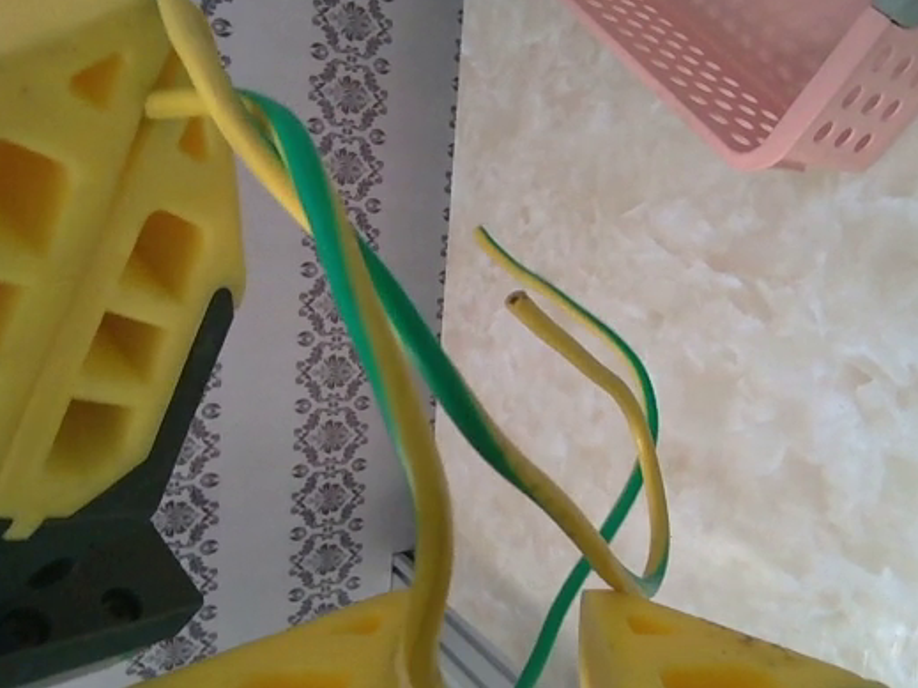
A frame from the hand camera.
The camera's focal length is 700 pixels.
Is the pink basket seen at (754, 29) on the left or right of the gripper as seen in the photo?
Right.
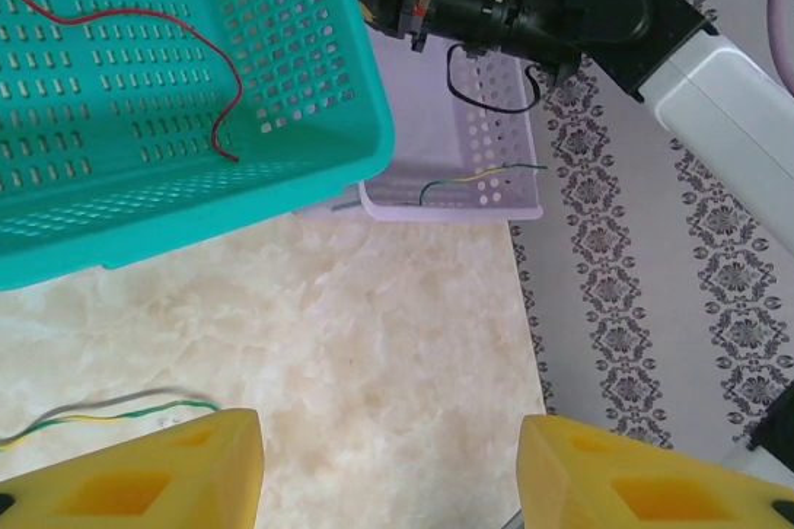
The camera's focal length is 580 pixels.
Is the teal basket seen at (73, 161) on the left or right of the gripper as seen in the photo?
Left.
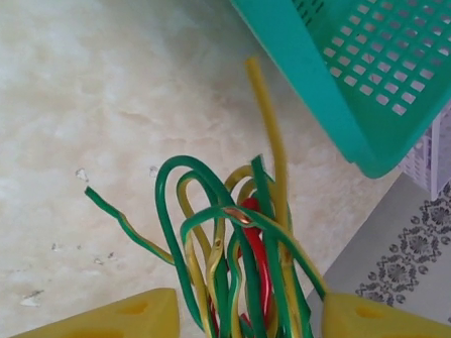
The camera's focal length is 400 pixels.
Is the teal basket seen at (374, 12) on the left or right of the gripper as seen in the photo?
Right.
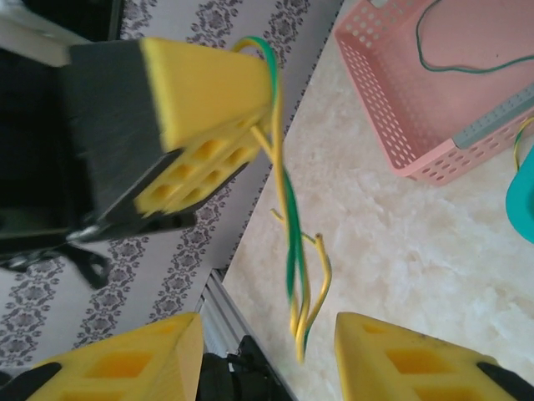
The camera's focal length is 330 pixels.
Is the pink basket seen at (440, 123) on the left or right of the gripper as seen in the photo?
Right.
